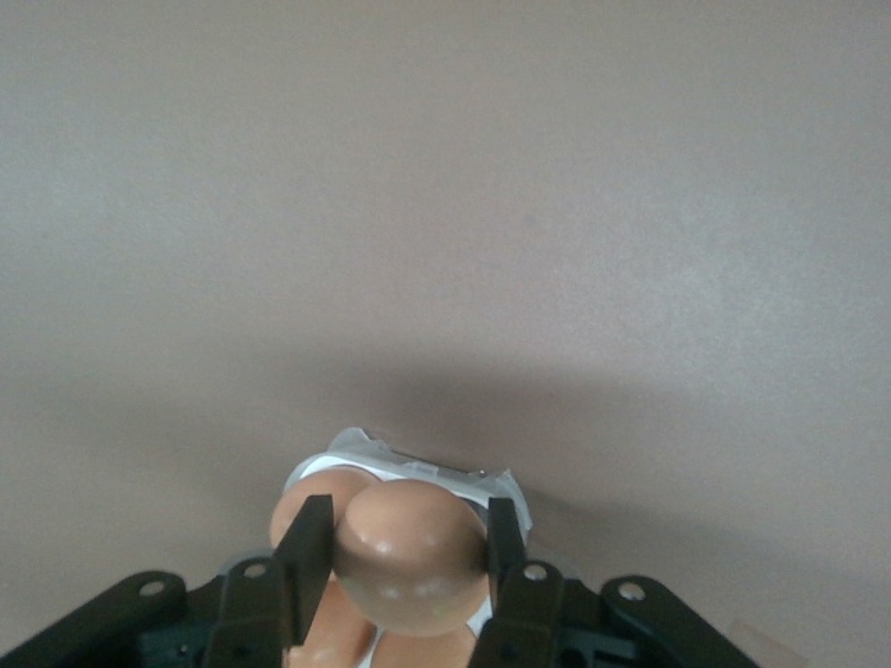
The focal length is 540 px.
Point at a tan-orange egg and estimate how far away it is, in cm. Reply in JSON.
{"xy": [409, 542], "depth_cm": 14.1}
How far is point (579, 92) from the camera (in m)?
0.232
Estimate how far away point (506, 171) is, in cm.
23.9
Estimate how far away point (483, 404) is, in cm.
24.0
